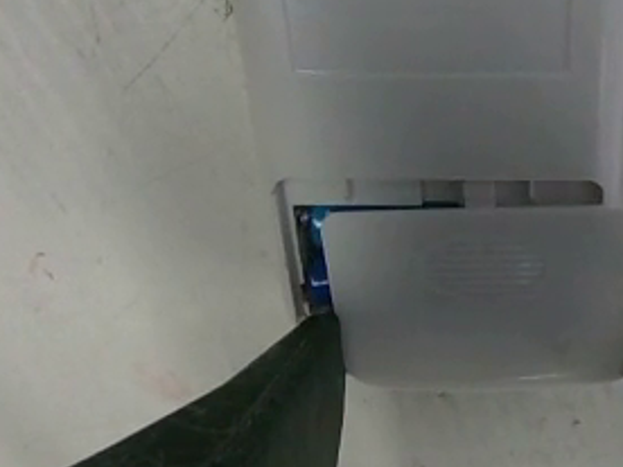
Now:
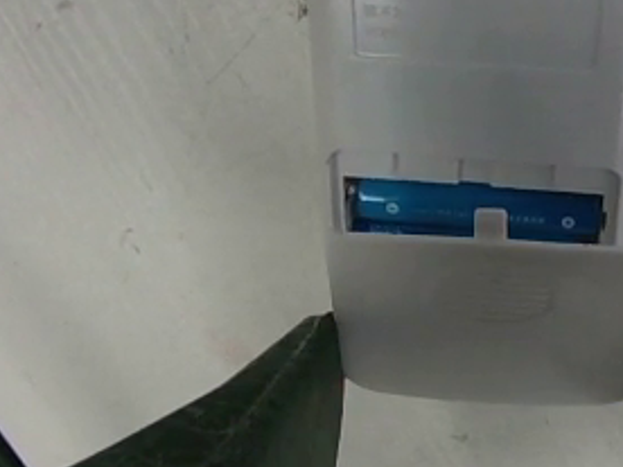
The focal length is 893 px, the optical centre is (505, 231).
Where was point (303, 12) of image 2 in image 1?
[229, 10]
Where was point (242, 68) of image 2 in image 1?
[163, 73]
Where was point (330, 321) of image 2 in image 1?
on the gripper
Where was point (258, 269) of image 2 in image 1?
[188, 295]
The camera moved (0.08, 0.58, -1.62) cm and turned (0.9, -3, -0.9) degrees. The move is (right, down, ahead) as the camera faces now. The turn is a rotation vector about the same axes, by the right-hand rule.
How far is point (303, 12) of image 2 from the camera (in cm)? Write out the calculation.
Match in image 1: (229, 10)
Lens distortion: small
With the camera's turn undone = (229, 10) rotated by (-0.9, 3, 0.9) degrees = (284, 24)
Disparity in x = 284 - 303 = -19 px
Pixels from centre = 284 - 505 = -221 px
Depth = (focal length × move right - pixels from centre × move ahead) / disparity = (893 × 0.08 - (-221) × (-1.62)) / (-19) = (71.44 - 358.02) / (-19) = -286.58 / (-19) = 15.1 cm
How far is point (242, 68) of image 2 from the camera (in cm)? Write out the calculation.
Match in image 1: (163, 73)
Lens distortion: small
With the camera's turn undone = (163, 73) rotated by (-0.9, 3, 0.9) degrees = (219, 85)
Disparity in x = 219 - 242 = -23 px
Pixels from centre = 219 - 505 = -286 px
Depth = (focal length × move right - pixels from centre × move ahead) / disparity = (893 × 0.08 - (-286) × (-1.62)) / (-23) = (71.44 - 463.32) / (-23) = -391.88 / (-23) = 17.0 cm
